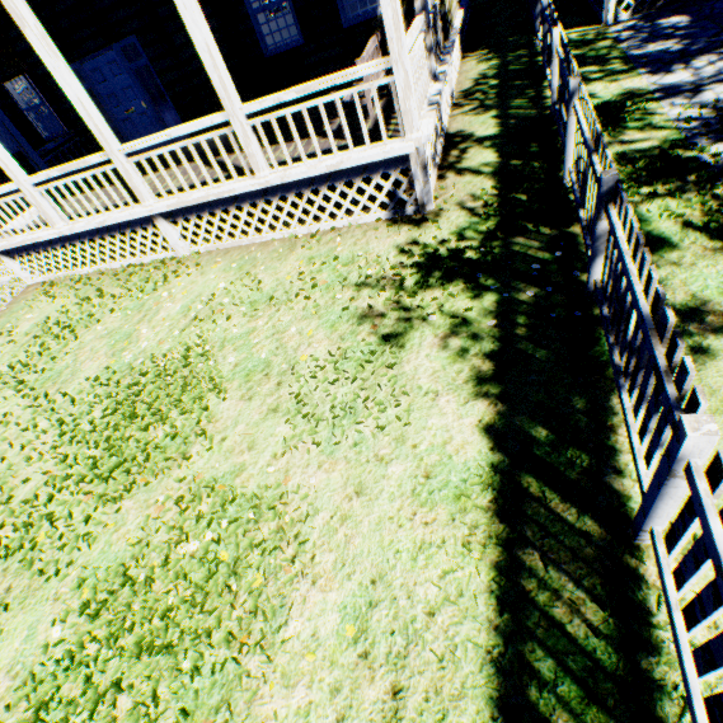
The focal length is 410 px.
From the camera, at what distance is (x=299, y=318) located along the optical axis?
18.5 ft

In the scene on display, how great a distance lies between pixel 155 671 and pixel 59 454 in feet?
11.0

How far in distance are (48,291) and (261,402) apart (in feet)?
25.5

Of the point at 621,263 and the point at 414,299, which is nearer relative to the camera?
the point at 621,263

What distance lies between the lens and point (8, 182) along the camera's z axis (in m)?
14.1

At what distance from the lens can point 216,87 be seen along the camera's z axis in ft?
19.3

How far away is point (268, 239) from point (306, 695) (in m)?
6.91

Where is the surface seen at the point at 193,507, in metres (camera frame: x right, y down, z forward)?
(-1.66, 1.45, 3.90)

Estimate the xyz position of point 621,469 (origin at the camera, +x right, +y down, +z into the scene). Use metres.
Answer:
(1.95, 0.82, 3.08)

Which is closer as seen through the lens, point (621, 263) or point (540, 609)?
point (540, 609)

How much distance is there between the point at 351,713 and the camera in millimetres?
2493

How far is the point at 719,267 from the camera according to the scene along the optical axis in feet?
13.6

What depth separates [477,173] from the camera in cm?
704

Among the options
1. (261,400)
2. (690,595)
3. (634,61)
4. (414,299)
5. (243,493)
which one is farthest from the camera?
(634,61)

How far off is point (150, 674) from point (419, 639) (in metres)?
2.10

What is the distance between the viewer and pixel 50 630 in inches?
136

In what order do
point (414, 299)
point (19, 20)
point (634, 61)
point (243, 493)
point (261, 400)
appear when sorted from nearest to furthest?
1. point (243, 493)
2. point (261, 400)
3. point (414, 299)
4. point (19, 20)
5. point (634, 61)

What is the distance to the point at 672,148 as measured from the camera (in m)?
5.78

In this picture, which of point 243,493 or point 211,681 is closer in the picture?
point 211,681

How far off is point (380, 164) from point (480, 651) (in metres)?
6.13

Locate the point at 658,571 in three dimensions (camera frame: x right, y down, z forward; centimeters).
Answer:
(175, 124, 240)

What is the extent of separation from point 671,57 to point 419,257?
22.0ft

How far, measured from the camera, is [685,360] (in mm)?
2111
